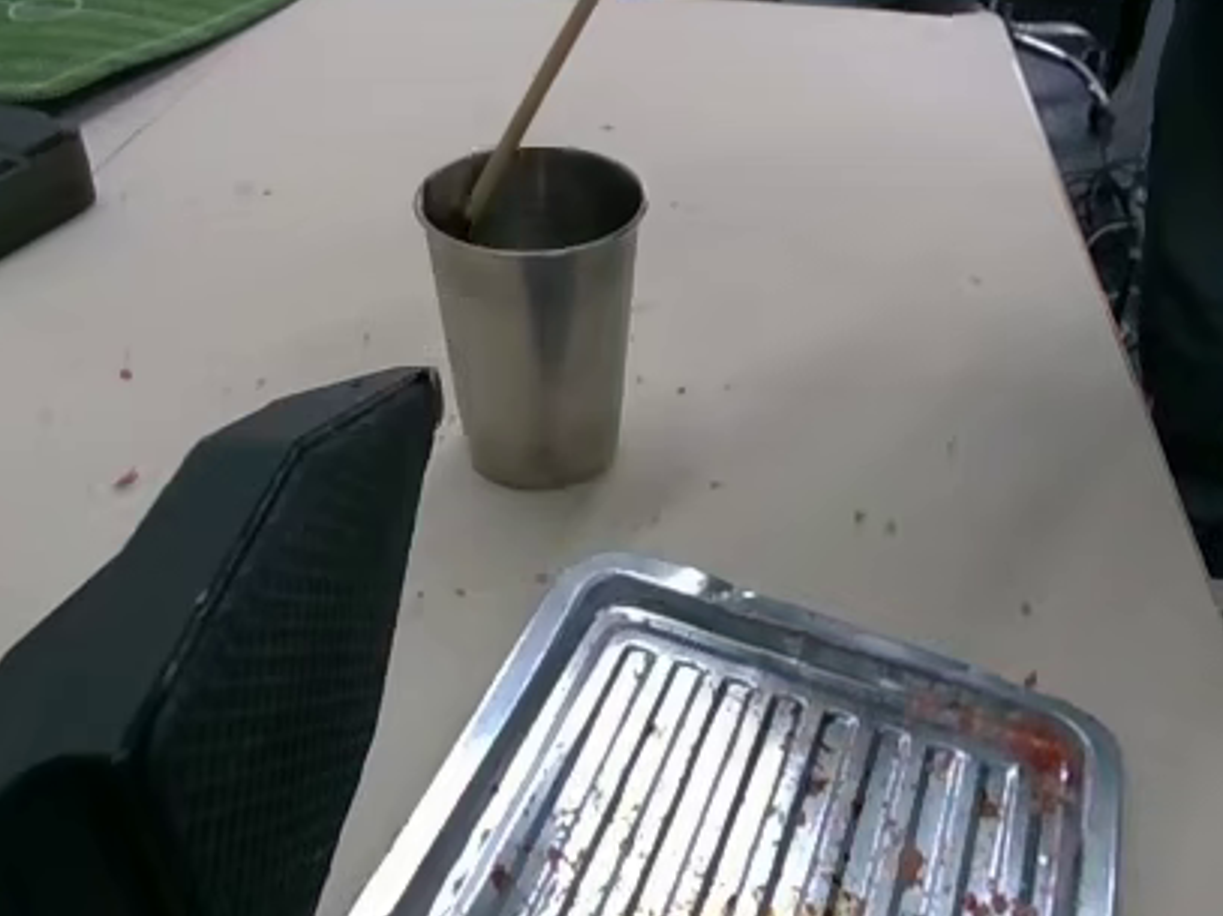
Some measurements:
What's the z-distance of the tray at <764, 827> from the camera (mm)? 244 mm.
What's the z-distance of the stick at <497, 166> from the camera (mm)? 327 mm.
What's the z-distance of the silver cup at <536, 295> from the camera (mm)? 302 mm.
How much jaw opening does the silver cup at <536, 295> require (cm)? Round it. Close to 5 cm.
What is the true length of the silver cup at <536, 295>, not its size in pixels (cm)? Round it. It's about 10 cm long.
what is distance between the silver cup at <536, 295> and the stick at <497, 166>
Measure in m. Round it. roughly 0.05 m
